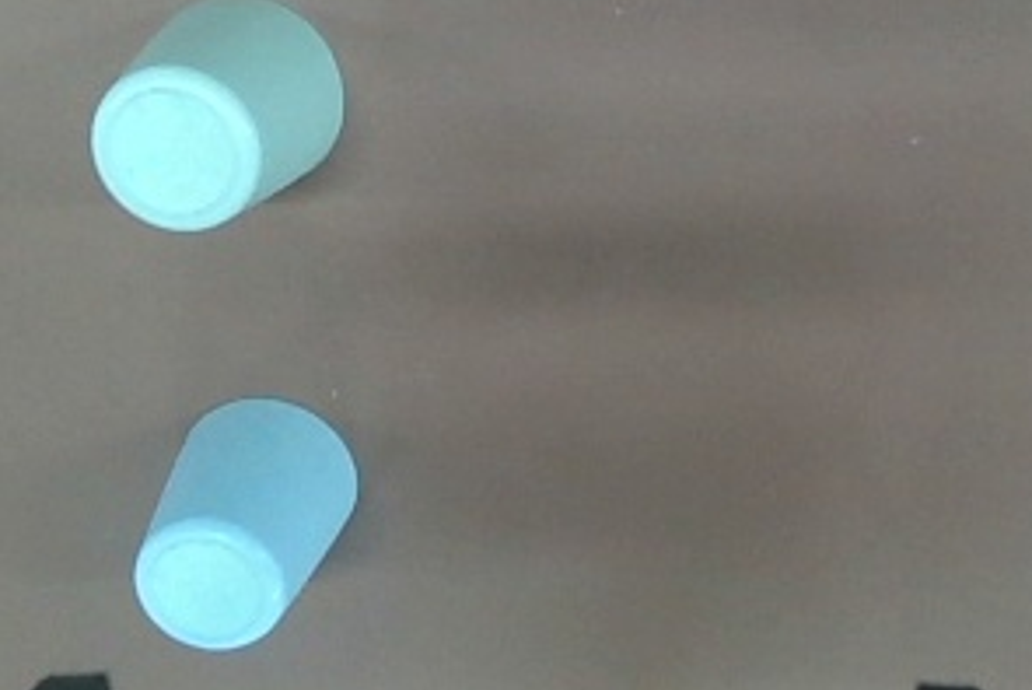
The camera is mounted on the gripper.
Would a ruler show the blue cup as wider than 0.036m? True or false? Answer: True
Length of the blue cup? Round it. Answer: That's around 0.10m.
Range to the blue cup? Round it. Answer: About 0.50m from the camera.
